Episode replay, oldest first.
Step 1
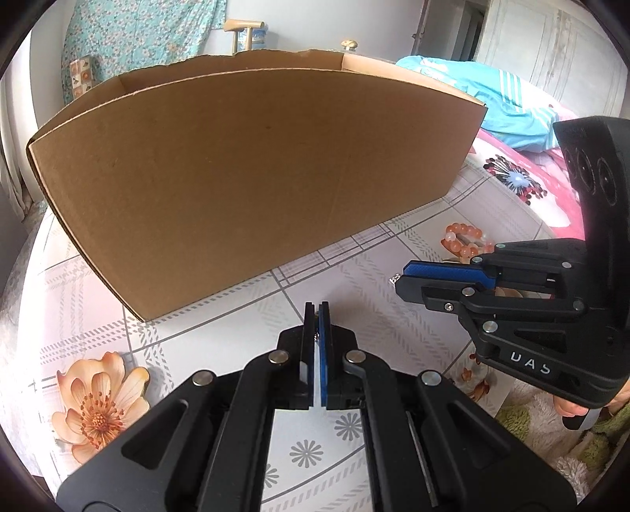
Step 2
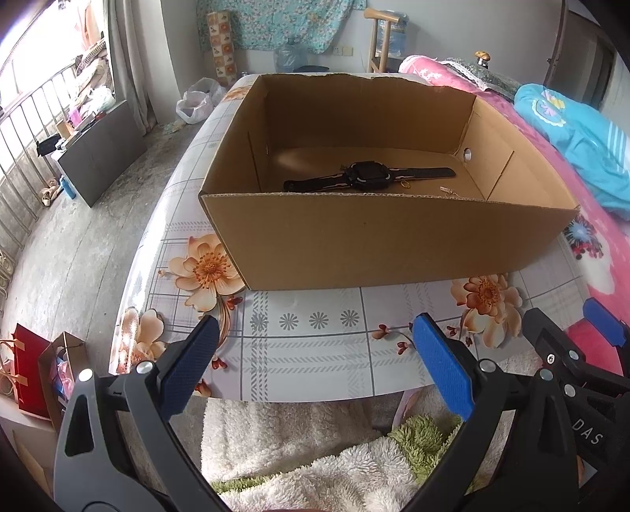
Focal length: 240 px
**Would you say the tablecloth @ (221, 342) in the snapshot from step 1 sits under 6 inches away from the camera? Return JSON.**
{"estimate": true}

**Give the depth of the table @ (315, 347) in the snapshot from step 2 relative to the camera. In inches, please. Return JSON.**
{"estimate_in": 6.9}

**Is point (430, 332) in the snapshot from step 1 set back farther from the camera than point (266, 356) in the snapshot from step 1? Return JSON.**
{"estimate": true}

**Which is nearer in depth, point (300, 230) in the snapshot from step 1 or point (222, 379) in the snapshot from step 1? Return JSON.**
{"estimate": "point (222, 379) in the snapshot from step 1"}

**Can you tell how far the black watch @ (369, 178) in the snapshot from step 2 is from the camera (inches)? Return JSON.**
{"estimate_in": 10.1}

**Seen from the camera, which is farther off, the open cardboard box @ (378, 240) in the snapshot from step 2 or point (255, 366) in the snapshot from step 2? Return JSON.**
{"estimate": "point (255, 366) in the snapshot from step 2"}

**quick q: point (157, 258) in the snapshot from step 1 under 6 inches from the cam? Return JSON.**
{"estimate": true}

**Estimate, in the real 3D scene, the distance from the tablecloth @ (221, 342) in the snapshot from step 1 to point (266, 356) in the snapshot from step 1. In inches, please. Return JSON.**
{"estimate_in": 1.9}

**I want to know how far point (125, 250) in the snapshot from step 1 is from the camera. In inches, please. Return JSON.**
{"estimate_in": 2.9}

